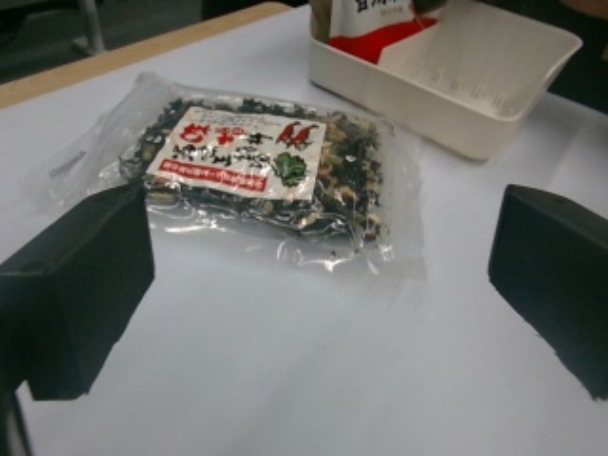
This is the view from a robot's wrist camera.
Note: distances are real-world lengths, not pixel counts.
Now find how far the spot at (128,407) is from the spot at (147,323).
=> about 0.046 meters
Could you work out the distance between the seaweed packet at pixel (261,179) and the spot at (265,382)?
=> about 0.142 meters
I'd like to know the distance between the spot at (56,268) and the spot at (396,285).
=> about 0.239 meters
How far away from the viewer does the spot at (396,285) sit?
=> about 0.276 meters
